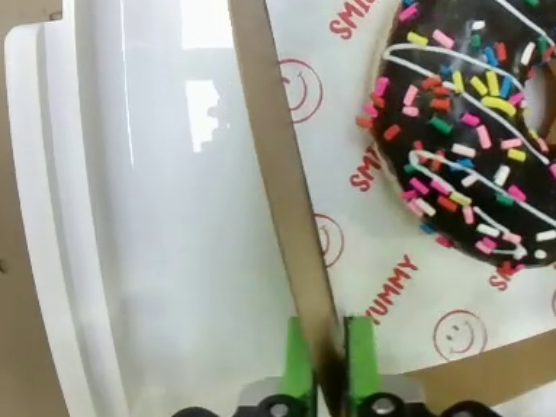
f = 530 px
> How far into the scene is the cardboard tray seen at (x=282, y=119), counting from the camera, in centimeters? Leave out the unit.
14.5
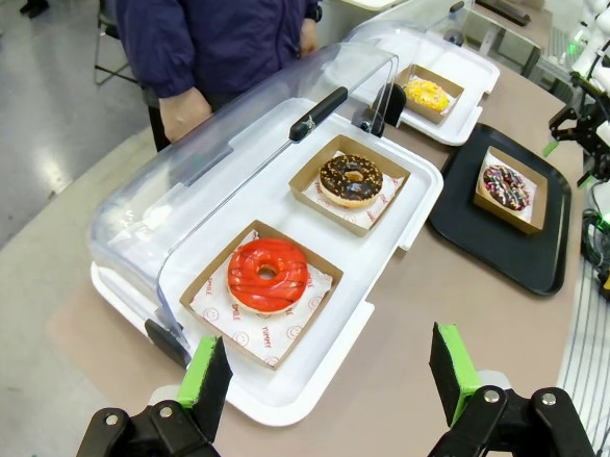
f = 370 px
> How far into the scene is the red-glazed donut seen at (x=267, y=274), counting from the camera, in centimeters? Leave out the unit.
43.6
